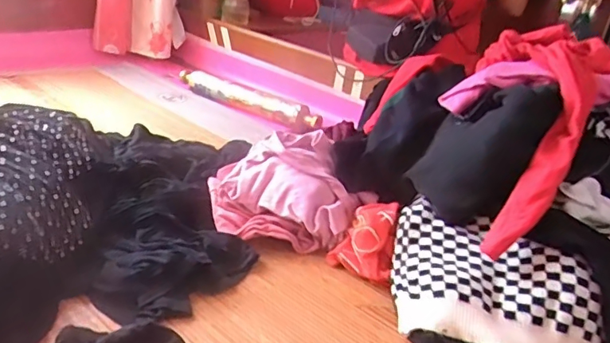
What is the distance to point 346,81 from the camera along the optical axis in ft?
5.000

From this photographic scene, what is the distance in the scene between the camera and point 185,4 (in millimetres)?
1961

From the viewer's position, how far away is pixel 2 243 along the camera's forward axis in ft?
2.054

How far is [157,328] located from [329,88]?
3.557 ft

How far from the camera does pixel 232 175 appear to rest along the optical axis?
3.169 ft

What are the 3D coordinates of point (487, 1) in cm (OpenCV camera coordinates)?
(47.8, -44.4, 135.1)

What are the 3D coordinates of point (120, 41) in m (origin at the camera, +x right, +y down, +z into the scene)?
(-0.685, -0.481, 1.920)

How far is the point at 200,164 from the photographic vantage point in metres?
1.079

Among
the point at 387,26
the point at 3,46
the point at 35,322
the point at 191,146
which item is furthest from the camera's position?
the point at 3,46

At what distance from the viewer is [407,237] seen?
0.839 metres

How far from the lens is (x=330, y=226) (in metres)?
0.880

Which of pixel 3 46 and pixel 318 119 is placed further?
pixel 3 46

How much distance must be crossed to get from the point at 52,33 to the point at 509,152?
67.34 inches

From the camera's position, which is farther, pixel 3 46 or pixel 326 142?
pixel 3 46

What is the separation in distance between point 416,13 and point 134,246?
897 millimetres

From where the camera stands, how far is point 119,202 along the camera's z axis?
84.5 cm

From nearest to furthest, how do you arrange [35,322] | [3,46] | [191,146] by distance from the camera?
[35,322] → [191,146] → [3,46]

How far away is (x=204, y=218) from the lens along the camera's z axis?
0.888 metres

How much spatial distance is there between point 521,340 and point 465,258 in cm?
14.0

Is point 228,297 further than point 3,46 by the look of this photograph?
No

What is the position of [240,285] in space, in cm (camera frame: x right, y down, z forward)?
(-9.6, 17.2, 77.8)

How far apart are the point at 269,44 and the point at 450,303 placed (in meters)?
1.219

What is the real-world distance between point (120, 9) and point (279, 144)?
3.924 ft
